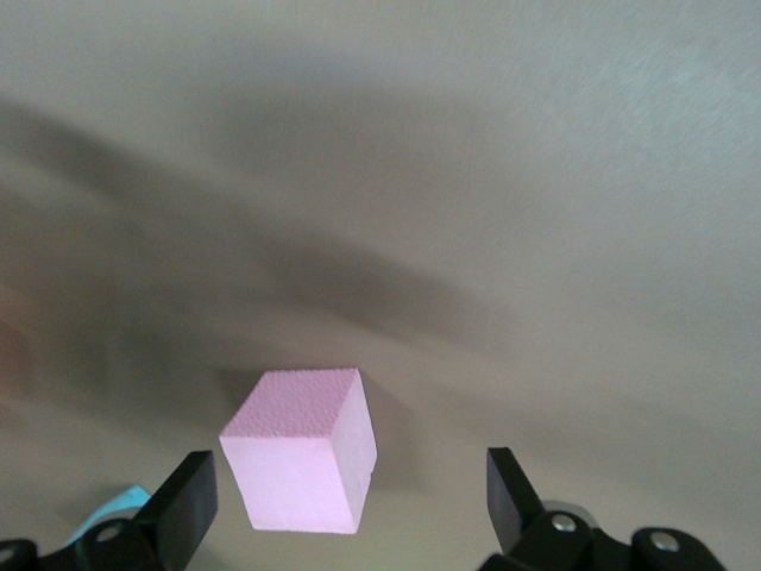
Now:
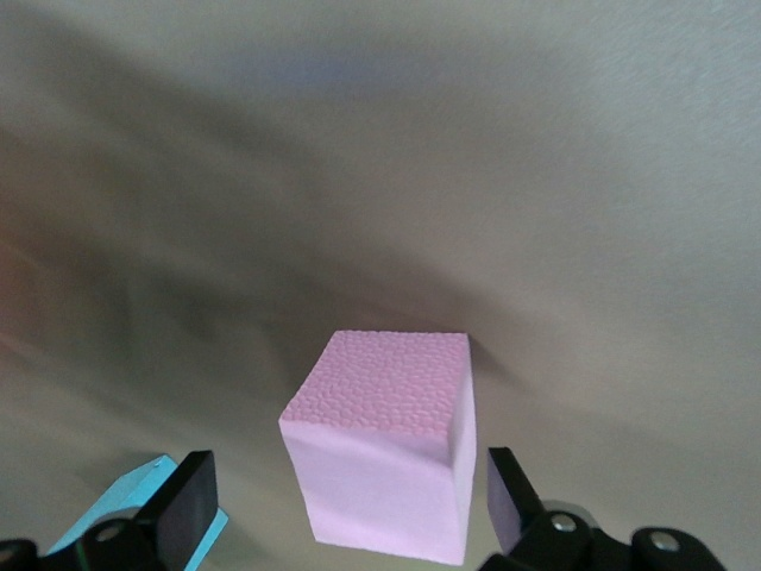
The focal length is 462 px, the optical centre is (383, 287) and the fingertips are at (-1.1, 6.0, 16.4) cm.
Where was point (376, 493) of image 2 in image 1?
[290, 484]
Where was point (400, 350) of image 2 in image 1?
[309, 383]
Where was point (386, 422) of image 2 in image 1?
[292, 432]
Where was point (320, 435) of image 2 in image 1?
[248, 446]
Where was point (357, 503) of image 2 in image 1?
[279, 494]
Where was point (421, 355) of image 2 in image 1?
[323, 385]
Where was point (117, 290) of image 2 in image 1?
[96, 349]
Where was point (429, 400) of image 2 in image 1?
[322, 415]
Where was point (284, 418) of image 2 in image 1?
[223, 435]
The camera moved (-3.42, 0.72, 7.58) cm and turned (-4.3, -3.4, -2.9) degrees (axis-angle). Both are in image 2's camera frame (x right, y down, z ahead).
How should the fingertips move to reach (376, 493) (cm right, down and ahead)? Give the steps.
Same point in image 1: (290, 484)
Lens distortion: small
Corrected for the turn = (290, 484) rotated by (4.3, 3.4, 2.9) degrees = (312, 438)
Disparity in x = 312 - 376 = -64 px
Pixels from centre = 312 - 383 = -71 px
Depth = (focal length * move right - pixels from centre * move ahead) / disparity = (462 * (-3.42) - (-71) * 7.58) / (-64) = (-1580.04 - (-538.18)) / (-64) = -1041.86 / (-64) = 16.3 cm
Right of the camera = (x - centre x) * depth / focal length = (376 - 383) * 16.3 / 462 = -0.2 cm
Down from the camera = (y - centre y) * depth / focal length = (493 - 287) * 16.3 / 462 = 7.3 cm
Offset = (right, down, depth) - fingertips = (-0.2, 7.3, 16.3) - (-1.1, 6.0, 16.4) = (0.9, 1.3, -0.1) cm
Would the fingertips close on that exact spot? maybe
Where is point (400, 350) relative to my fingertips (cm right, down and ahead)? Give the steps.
Same point in image 1: (309, 383)
Lens distortion: small
Corrected for the turn = (309, 383) rotated by (4.3, 3.4, 2.9) degrees = (334, 344)
Disparity in x = 334 - 400 = -66 px
Pixels from centre = 334 - 383 = -49 px
Depth = (focal length * move right - pixels from centre * move ahead) / disparity = (462 * (-3.42) - (-49) * 7.58) / (-66) = (-1580.04 - (-371.42)) / (-66) = -1208.62 / (-66) = 18.3 cm
Right of the camera = (x - centre x) * depth / focal length = (400 - 383) * 18.3 / 462 = 0.7 cm
Down from the camera = (y - centre y) * depth / focal length = (350 - 287) * 18.3 / 462 = 2.5 cm
Offset = (right, down, depth) - fingertips = (0.7, 2.5, 18.3) - (-1.1, 6.0, 16.4) = (1.8, -3.5, 1.9) cm
Would the fingertips close on that exact spot? no
